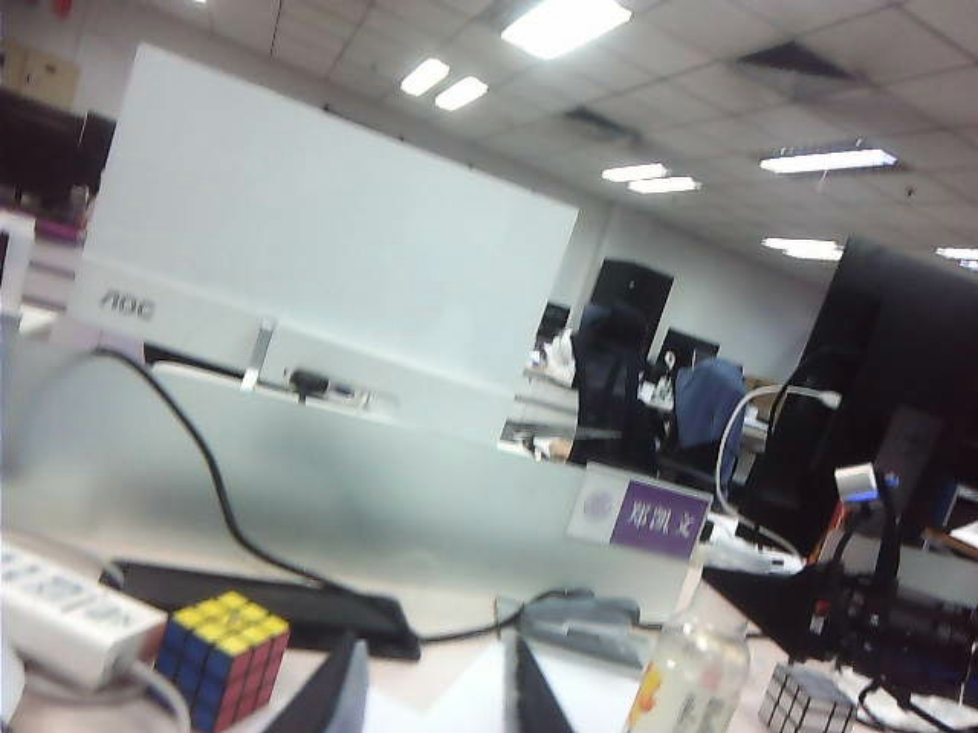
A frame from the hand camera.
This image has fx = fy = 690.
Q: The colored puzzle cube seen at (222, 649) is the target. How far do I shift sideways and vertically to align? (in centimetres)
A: Left 16.8 centimeters, down 28.6 centimeters
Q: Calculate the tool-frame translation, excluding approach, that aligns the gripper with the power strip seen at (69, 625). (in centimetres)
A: Left 26.4 centimeters, down 27.2 centimeters
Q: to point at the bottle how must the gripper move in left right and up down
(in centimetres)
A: Right 13.6 centimeters, down 33.0 centimeters
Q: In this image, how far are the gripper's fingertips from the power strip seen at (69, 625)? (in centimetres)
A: 44.6 centimeters
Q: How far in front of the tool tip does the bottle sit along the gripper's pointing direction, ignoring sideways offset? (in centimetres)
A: 24.5 centimeters
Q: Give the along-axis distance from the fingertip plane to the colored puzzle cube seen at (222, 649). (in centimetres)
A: 23.0 centimeters
